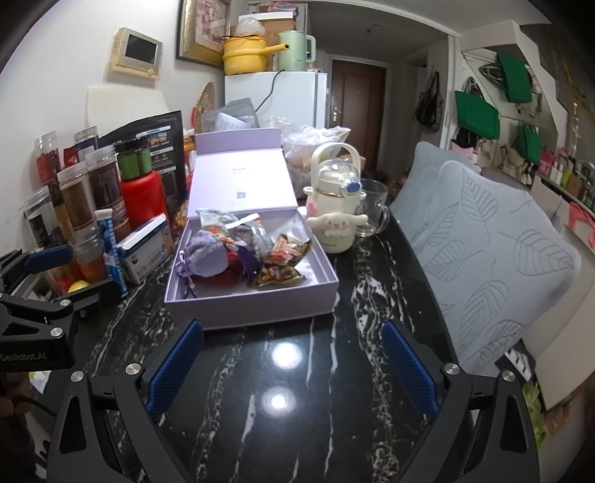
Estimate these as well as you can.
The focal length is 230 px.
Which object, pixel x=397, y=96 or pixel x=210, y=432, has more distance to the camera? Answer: The farther one is pixel x=397, y=96.
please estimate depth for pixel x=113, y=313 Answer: 11.0 in from the camera.
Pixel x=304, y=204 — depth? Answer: Somewhere near 23.5 in.
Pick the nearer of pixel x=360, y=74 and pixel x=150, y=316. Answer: Should be pixel x=150, y=316.
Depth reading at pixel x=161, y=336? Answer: Maybe 10.3 in.
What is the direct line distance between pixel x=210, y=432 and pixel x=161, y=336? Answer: Roughly 5.9 in in a straight line.
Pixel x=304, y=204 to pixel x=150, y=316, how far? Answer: It's about 17.9 in.
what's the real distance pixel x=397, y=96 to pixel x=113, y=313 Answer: About 151.1 in.
